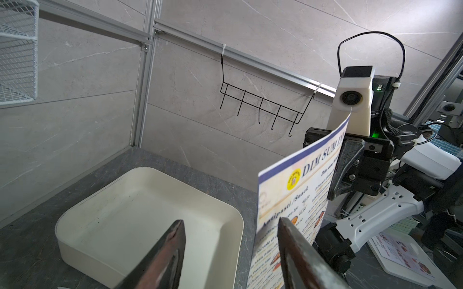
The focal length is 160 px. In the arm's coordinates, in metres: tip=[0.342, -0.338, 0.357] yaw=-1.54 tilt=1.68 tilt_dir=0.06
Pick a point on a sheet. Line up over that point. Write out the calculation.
Sheet: at (296, 200)
Spot straight below the gripper: below the image
Gap right in the image ≈ 0.040 m
Gap up in the image ≈ 0.017 m
Image right, in the arm's axes = (cos(yaw), sin(yaw)) = (cos(-1.54), sin(-1.54)) = (0.031, -1.000)
Image up, in the arm's axes = (-sin(yaw), cos(yaw)) = (1.000, 0.031)
Move = gap right × image right + gap up × image up = 0.040 × (0.031, -1.000) + 0.017 × (1.000, 0.031) = (0.018, -0.039) m
Goal = tip + move = (0.342, -0.338) + (0.018, -0.039) = (0.360, -0.377) m
Length of the move = √(0.018² + (-0.039)²) = 0.043 m
Lined up before moving (within 0.02 m)? 0.043 ≥ 0.02, so no
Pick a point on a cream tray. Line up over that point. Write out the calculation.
Cream tray: at (75, 208)
Spot straight below the gripper: below the image
Gap right in the image ≈ -0.268 m
Gap up in the image ≈ 0.197 m
Image right, in the arm's axes = (cos(yaw), sin(yaw)) = (cos(-1.54), sin(-1.54)) = (0.031, -1.000)
Image up, in the arm's axes = (-sin(yaw), cos(yaw)) = (1.000, 0.031)
Move = gap right × image right + gap up × image up = -0.268 × (0.031, -1.000) + 0.197 × (1.000, 0.031) = (0.189, 0.274) m
Goal = tip + move = (0.342, -0.338) + (0.189, 0.274) = (0.531, -0.064) m
Length of the move = √(0.189² + 0.274²) = 0.333 m
Lined up before moving (within 0.02 m)? 0.333 ≥ 0.02, so no
